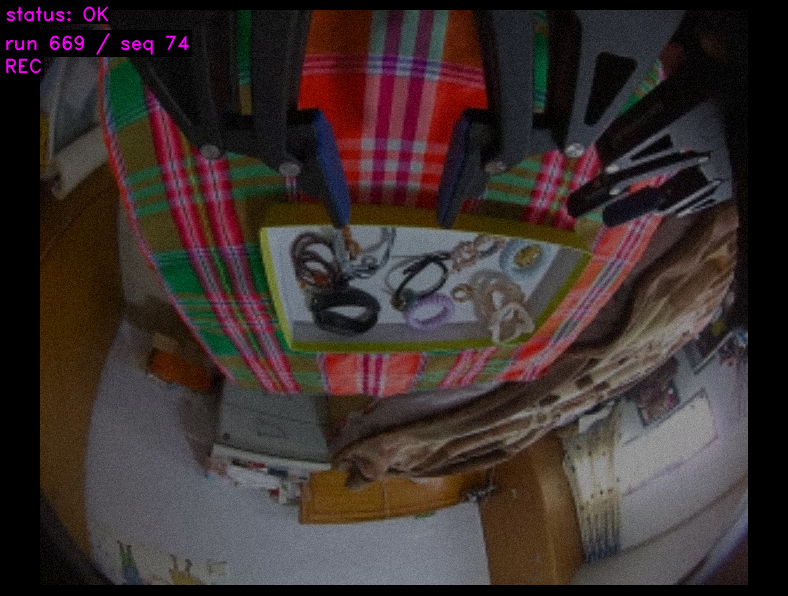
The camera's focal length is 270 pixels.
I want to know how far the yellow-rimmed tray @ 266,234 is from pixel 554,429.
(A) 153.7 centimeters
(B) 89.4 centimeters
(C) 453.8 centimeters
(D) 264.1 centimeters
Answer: (D) 264.1 centimeters
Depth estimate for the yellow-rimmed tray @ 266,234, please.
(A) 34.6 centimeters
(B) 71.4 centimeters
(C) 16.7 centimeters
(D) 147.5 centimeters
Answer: (C) 16.7 centimeters
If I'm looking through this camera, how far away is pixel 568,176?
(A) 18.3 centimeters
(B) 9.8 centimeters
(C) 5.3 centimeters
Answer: (A) 18.3 centimeters
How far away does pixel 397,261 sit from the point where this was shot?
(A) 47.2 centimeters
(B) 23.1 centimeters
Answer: (B) 23.1 centimeters
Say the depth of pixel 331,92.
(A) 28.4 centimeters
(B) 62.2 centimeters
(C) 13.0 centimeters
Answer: (C) 13.0 centimeters
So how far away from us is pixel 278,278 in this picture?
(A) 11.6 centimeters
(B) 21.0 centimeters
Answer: (B) 21.0 centimeters
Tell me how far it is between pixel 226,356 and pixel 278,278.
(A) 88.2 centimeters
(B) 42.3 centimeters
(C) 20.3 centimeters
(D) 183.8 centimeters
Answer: (C) 20.3 centimeters
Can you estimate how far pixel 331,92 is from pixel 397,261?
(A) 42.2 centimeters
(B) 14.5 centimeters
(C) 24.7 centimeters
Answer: (B) 14.5 centimeters
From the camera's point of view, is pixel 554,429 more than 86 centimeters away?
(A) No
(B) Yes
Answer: (B) Yes
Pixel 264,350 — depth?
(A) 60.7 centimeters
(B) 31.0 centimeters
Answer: (B) 31.0 centimeters
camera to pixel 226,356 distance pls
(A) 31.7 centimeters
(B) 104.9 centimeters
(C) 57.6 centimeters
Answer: (A) 31.7 centimeters
